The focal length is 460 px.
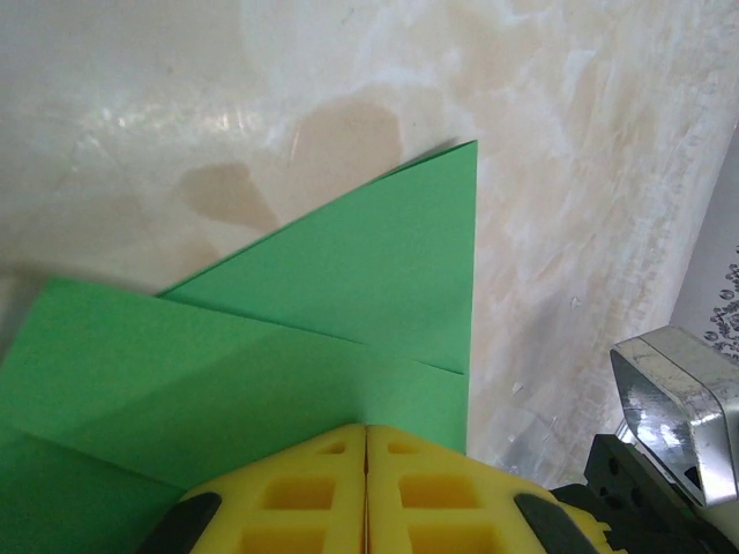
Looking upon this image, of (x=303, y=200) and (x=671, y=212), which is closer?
(x=303, y=200)

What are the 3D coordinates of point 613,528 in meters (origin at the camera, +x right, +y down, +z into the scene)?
(0.087, 0.086, 0.156)

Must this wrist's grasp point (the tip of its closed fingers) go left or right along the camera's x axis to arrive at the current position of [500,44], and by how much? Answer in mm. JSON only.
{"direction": "right", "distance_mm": 28}

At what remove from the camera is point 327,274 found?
73mm

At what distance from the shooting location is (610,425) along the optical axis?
414mm

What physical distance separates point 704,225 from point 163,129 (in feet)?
2.229

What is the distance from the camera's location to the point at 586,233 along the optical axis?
6.95 inches

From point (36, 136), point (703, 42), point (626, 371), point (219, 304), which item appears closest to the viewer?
point (36, 136)

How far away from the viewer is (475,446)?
152 millimetres

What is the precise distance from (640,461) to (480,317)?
11.6cm

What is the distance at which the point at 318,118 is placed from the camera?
0.063m

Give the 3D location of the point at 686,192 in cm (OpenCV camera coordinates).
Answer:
(25.4, -6.9, 35.1)

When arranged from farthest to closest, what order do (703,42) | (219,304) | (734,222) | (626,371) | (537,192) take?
1. (734,222)
2. (703,42)
3. (626,371)
4. (537,192)
5. (219,304)

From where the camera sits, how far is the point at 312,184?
0.216ft

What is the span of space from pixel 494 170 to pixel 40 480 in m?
0.099

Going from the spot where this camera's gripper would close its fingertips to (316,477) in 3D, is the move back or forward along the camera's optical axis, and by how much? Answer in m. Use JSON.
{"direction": "back", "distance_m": 0.023}

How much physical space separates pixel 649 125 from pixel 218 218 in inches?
8.53

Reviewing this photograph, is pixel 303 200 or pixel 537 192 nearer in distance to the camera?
pixel 303 200

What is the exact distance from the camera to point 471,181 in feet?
0.310

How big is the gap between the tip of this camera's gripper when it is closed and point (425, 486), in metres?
0.024

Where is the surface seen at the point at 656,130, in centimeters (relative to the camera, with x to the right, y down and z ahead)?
(14.1, -7.2, 21.5)

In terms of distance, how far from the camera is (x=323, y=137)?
0.213ft

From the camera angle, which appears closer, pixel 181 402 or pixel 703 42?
pixel 181 402

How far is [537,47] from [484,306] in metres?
0.064

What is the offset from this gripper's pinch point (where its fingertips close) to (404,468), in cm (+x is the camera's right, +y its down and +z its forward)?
(0.6, -0.5, -2.2)

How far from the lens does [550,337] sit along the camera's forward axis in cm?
18.0

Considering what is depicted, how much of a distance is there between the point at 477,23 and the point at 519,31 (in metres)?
0.018
